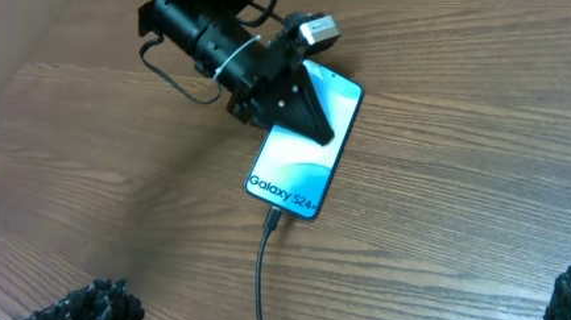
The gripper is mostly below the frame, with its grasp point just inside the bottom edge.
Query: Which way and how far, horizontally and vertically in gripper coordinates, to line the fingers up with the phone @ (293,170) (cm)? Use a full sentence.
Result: Aligning the claw with the phone @ (293,170) in gripper coordinates takes 4.9 cm left and 12.5 cm down.
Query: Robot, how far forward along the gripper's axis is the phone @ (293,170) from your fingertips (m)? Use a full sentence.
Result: The axial distance from the jaws to the phone @ (293,170) is 0.308 m.
